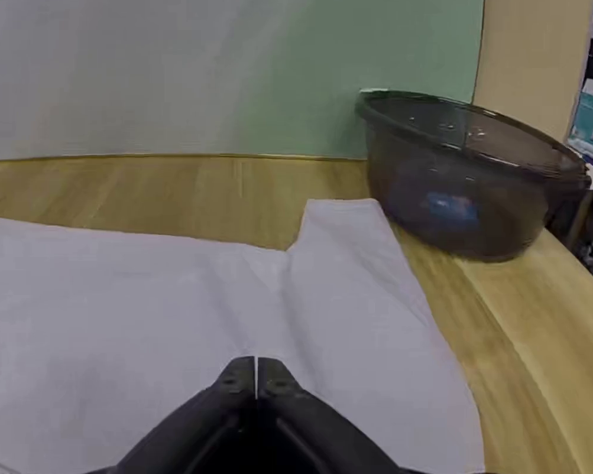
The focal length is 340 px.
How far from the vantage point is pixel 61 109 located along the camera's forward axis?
0.519 meters

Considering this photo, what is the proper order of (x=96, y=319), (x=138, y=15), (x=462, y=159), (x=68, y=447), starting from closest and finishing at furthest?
1. (x=68, y=447)
2. (x=96, y=319)
3. (x=462, y=159)
4. (x=138, y=15)

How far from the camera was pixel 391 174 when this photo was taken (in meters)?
0.427

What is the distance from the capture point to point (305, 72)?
557 millimetres

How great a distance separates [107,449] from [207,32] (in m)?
0.599

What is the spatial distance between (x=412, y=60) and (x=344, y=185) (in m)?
0.282

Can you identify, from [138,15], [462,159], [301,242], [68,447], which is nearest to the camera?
[68,447]

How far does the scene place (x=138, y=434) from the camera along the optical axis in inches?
7.79

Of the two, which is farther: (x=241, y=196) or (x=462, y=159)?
(x=241, y=196)

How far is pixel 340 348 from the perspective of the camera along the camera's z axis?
283mm

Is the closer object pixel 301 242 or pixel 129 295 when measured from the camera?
pixel 129 295

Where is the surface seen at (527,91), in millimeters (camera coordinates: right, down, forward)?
(575, -338, 651)

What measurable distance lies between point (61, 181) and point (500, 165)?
26.02 inches

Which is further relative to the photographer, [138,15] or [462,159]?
[138,15]

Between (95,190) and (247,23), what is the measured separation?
0.385 metres

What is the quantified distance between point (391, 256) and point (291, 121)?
1.102ft

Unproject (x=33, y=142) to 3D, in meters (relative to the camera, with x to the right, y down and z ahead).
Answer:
(-0.550, -0.196, 0.542)

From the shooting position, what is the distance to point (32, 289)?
0.279 metres

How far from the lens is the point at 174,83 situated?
535mm

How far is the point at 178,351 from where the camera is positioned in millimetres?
261

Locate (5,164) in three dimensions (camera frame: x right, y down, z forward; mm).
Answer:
(-638, -156, 539)

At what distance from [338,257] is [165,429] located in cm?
32.4

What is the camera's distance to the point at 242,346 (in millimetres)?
276
